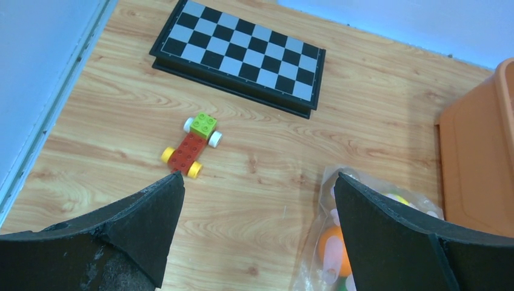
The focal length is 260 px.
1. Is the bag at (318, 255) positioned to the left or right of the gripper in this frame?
Going by the photo, right.
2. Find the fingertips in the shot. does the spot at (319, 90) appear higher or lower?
In the shot, the spot at (319, 90) appears higher than the fingertips.
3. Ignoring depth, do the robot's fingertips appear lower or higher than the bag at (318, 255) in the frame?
The robot's fingertips are higher in the frame.
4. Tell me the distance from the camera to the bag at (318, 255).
Roughly 39.7 cm from the viewpoint.
